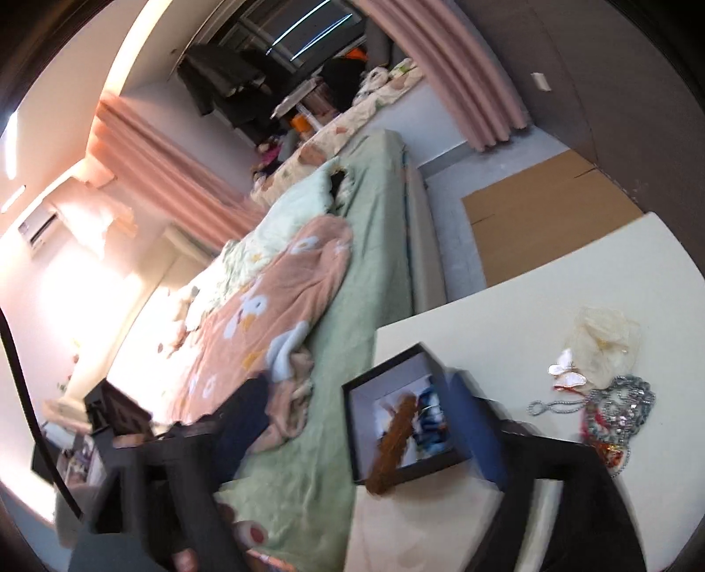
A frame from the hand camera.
**what is distance of the spot at pixel 521,228 to the camera
A: 0.4 m
B: 1.8 m
C: 0.9 m**
C: 0.9 m

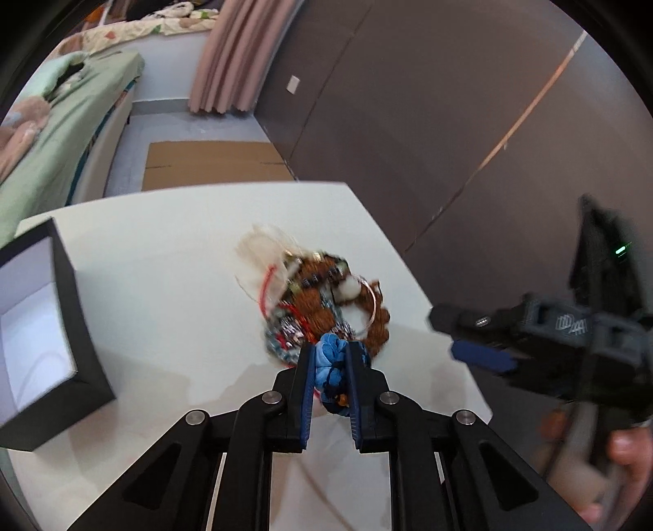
**what is distance of the spot at pixel 500,205 to the camera
A: 0.7 m
B: 0.5 m**
B: 0.5 m

